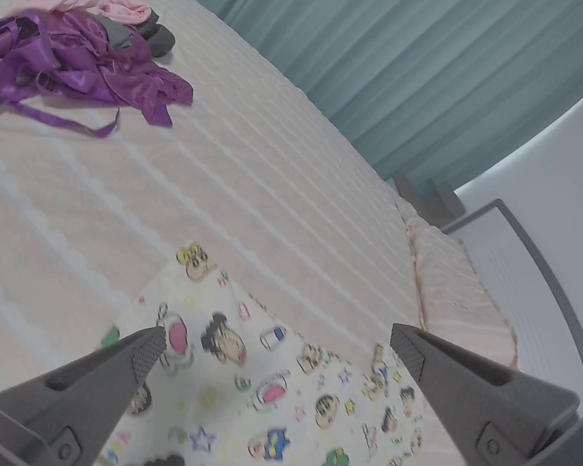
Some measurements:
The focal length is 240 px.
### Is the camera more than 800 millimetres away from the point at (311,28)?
Yes.

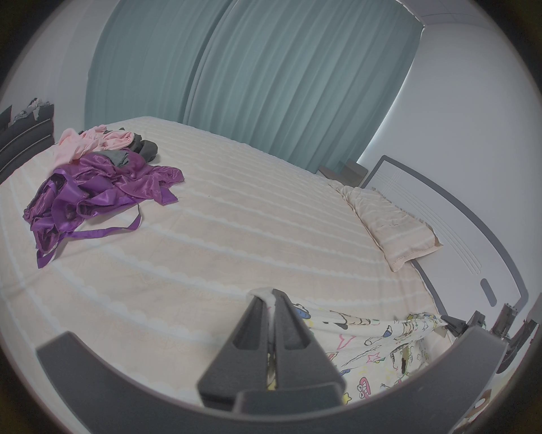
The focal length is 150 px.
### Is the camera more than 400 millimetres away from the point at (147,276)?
No.

